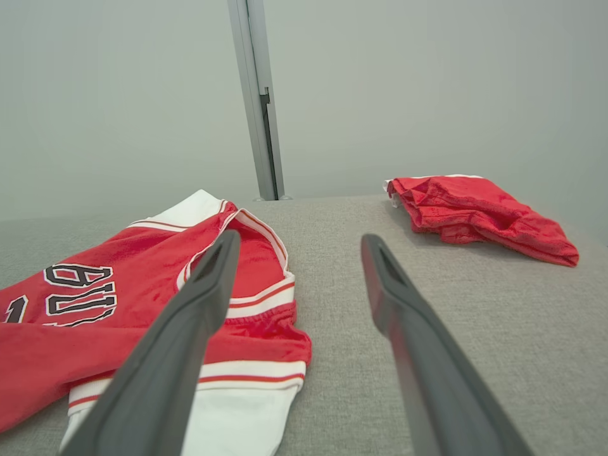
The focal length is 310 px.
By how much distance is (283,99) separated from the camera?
2.267 feet

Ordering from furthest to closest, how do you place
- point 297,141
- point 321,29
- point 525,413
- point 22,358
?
point 297,141, point 321,29, point 22,358, point 525,413

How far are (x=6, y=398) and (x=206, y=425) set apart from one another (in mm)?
133

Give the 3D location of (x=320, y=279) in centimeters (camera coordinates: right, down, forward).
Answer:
(1.5, 4.9, 29.5)

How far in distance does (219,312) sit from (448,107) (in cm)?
74.5

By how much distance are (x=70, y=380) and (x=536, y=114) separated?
0.90 meters

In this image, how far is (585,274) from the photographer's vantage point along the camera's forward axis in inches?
11.11

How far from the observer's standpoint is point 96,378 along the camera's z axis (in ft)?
0.68

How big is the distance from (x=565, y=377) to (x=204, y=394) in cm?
23.8

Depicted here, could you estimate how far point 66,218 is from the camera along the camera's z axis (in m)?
0.50

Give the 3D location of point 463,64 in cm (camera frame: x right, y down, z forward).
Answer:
(33.2, -34.2, 63.5)

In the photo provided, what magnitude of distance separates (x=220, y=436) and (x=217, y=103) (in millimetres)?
678

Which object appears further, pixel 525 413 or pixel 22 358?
pixel 22 358

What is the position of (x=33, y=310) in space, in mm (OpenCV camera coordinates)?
(-239, 73, 266)

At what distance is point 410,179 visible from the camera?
390 millimetres

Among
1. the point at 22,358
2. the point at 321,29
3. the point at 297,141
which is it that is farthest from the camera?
the point at 297,141

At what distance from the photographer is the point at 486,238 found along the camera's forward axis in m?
0.32

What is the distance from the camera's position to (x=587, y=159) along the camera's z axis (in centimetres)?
71.5

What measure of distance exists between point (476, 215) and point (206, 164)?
0.64 metres

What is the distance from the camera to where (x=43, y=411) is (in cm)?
20.2

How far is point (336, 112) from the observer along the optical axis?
69.8cm

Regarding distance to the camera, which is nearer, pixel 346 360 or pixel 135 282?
pixel 346 360

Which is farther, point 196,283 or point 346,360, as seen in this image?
point 346,360
